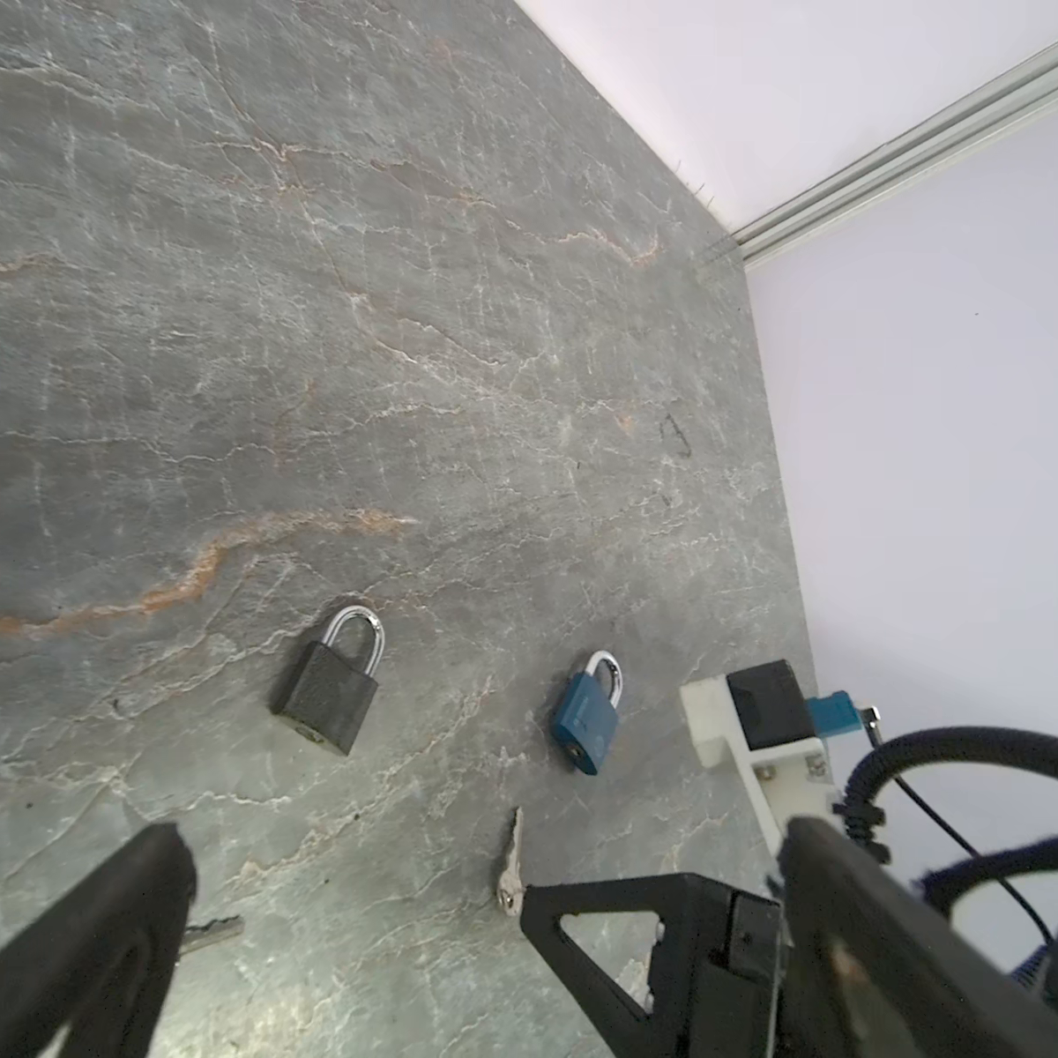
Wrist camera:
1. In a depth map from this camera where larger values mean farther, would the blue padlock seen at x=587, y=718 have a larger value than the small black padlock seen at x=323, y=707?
yes
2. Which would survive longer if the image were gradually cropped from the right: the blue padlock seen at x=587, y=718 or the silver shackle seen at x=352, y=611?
the silver shackle
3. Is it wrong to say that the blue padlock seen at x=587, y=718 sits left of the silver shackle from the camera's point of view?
yes
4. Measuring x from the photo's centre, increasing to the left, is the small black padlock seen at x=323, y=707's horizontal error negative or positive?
positive
